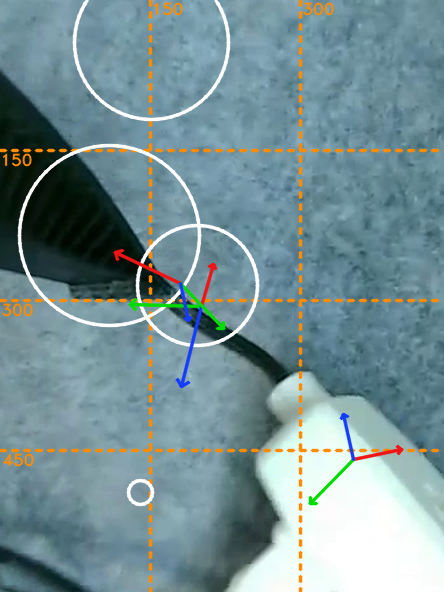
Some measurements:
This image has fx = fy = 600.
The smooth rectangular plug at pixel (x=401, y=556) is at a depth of nine centimetres.
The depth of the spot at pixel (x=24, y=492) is fifteen centimetres.
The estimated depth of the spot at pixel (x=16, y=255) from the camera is ten centimetres.
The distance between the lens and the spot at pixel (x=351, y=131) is thirteen centimetres.
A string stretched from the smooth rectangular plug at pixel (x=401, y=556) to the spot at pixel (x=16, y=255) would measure eight centimetres.
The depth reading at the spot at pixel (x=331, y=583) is nine centimetres.
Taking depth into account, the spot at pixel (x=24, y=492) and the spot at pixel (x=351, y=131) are twelve centimetres apart.
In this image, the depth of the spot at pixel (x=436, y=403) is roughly twelve centimetres.
